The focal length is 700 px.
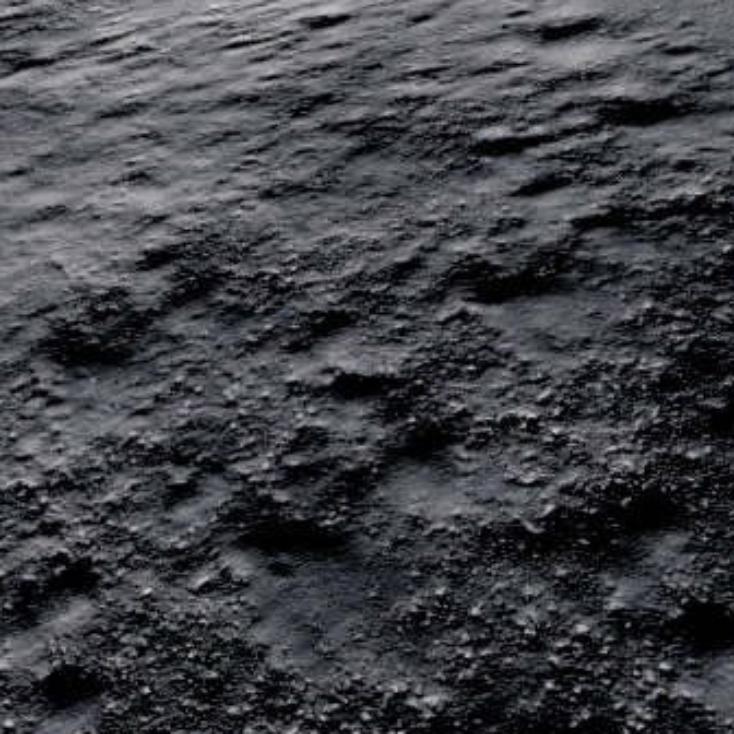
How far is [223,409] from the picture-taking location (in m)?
8.67

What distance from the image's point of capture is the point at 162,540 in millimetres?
7798

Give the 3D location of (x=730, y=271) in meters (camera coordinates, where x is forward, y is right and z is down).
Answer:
(8.66, 4.31, -1.20)

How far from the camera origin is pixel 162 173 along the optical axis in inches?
480

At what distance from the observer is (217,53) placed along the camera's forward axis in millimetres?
15258

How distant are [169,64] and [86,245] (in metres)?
6.73

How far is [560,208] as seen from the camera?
9794mm

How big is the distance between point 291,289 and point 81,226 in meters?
4.49

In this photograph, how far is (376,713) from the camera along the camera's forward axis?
665cm

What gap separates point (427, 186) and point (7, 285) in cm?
690

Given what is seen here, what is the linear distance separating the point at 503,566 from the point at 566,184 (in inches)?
220

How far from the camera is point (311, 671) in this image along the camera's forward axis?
22.6 ft

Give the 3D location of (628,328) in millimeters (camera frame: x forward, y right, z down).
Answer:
(8447, 3001, -511)

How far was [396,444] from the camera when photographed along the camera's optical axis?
26.4 ft

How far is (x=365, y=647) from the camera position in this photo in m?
6.94

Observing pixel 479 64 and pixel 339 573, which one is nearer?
pixel 339 573

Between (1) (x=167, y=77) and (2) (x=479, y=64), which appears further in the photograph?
(1) (x=167, y=77)

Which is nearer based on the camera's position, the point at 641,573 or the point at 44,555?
the point at 641,573

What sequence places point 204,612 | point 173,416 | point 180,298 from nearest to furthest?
point 204,612 < point 173,416 < point 180,298

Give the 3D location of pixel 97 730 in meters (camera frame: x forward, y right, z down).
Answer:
(6.82, -2.46, 3.19)

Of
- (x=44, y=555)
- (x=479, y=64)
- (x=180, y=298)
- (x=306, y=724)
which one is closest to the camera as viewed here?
(x=306, y=724)

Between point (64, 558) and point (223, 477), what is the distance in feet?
6.15

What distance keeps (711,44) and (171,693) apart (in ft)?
39.6
